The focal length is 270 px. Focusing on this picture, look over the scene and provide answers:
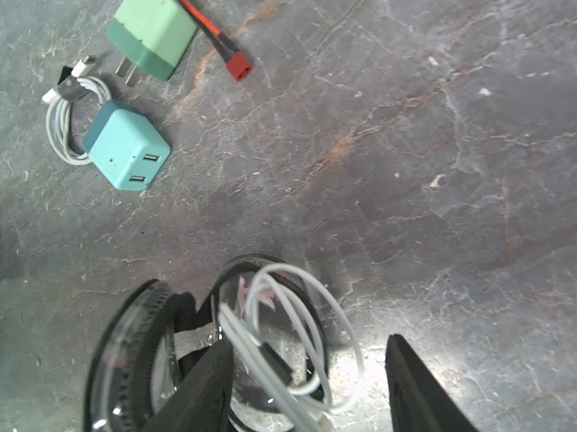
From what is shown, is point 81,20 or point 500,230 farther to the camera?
point 81,20

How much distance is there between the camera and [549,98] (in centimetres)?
11.8

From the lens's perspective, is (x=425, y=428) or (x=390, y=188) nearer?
(x=425, y=428)

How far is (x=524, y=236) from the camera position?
0.123 m

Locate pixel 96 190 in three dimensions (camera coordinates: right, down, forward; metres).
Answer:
(-0.157, -0.020, 0.230)

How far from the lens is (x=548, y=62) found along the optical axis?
0.386 ft

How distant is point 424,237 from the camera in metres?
0.139

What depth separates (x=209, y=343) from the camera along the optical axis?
0.191m

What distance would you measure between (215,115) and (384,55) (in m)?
0.114

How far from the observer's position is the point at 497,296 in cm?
12.7

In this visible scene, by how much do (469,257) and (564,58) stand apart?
98 millimetres

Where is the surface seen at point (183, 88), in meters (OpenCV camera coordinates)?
(-0.075, -0.086, 0.196)

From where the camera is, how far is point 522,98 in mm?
122

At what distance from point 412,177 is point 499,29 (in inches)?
3.14

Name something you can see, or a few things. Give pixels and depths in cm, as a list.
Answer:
- green adapter [151, 28]: 17.2 cm
- tied white coil [62, 128]: 23.8 cm
- pouch [128, 348]: 10.1 cm
- teal adapter [128, 149]: 18.1 cm

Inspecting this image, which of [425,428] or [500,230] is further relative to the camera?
[500,230]

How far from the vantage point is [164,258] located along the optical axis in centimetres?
20.5

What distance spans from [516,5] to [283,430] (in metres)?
0.257
